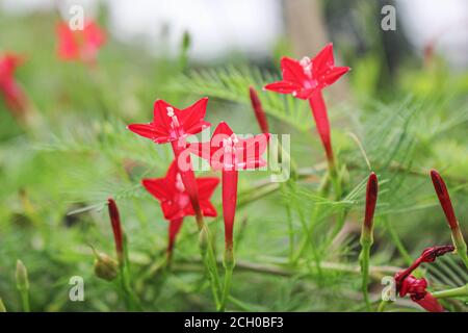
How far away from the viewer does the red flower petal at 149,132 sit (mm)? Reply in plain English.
In this image, the depth of the red flower petal at 149,132 is roughly 263 mm.

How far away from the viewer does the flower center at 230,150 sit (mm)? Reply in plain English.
In this image, the depth of the flower center at 230,150 is roughly 262 mm.

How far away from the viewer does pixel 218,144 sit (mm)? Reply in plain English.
In this image, the depth of pixel 218,144 is roughly 261 mm.

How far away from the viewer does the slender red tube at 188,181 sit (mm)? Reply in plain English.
In this image, the depth of the slender red tube at 188,181 is roughly 271 mm.

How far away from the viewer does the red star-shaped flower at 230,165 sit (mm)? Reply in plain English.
In this image, the depth of the red star-shaped flower at 230,165 is roughly 260 mm.

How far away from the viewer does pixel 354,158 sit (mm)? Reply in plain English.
In this image, the depth of pixel 354,158 is roughly 321 mm.

